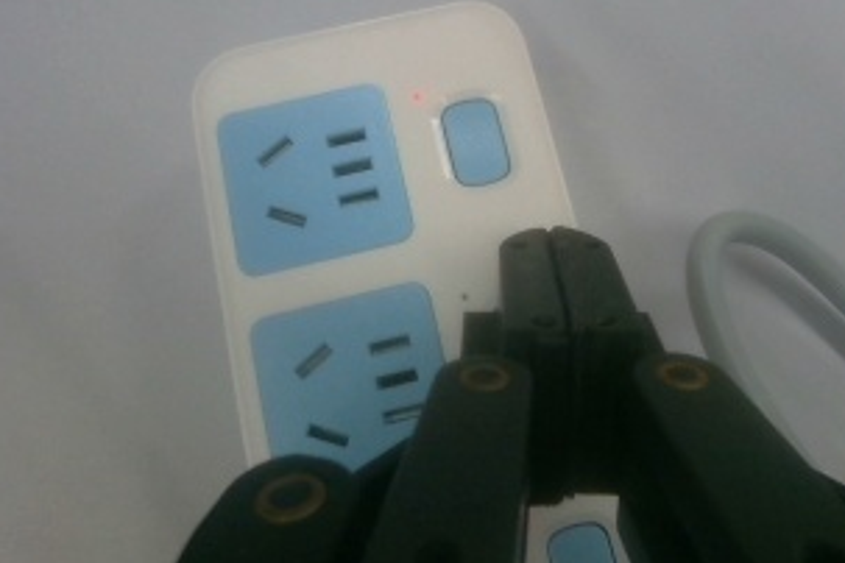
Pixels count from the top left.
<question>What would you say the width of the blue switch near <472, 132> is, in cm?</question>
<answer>1.1 centimeters</answer>
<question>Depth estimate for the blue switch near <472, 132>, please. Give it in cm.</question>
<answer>12.3 centimeters</answer>
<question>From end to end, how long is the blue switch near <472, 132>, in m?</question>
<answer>0.018 meters</answer>
